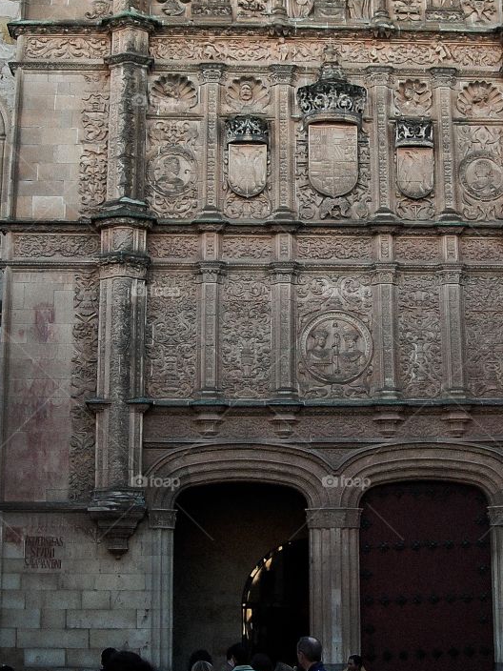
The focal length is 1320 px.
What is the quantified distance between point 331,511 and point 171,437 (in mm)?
2664

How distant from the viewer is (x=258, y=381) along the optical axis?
2061 cm

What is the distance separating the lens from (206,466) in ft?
66.6

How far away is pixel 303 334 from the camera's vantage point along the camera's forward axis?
20795mm

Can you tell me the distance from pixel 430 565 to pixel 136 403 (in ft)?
17.0

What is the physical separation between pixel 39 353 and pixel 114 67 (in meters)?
4.78

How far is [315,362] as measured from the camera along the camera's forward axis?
20740mm

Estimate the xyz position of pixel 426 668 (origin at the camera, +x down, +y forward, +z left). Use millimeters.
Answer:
(5015, 20240, -2647)

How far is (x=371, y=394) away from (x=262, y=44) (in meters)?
6.11

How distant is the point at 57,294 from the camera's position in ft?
68.2

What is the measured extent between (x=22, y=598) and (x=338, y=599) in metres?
4.66

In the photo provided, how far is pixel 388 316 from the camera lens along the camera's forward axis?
20.7 meters

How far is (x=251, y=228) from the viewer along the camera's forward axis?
68.7 ft

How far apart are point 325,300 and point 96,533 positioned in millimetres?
4977

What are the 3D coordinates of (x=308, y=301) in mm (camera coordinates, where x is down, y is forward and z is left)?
(-535, 20909, -897)

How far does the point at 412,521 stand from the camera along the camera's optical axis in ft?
67.8

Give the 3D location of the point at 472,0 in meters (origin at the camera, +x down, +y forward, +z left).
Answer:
(-5.77, 22.27, -3.81)

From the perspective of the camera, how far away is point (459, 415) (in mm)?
20469
